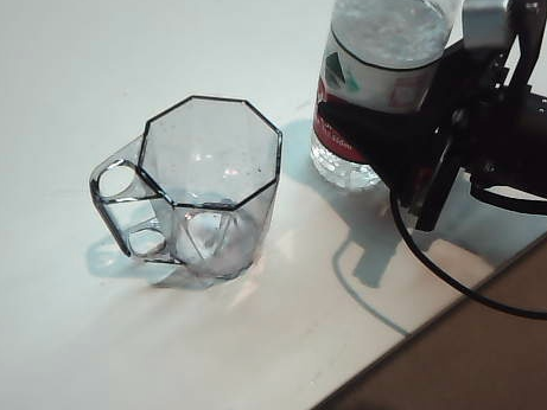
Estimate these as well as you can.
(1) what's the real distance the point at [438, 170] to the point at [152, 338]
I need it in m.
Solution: 0.20
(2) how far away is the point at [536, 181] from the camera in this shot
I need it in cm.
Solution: 32
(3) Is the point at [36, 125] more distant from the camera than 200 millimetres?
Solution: Yes.
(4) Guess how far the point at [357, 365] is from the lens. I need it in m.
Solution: 0.34
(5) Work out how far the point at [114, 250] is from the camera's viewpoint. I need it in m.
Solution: 0.38
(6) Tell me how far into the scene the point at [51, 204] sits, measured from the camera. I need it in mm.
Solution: 393
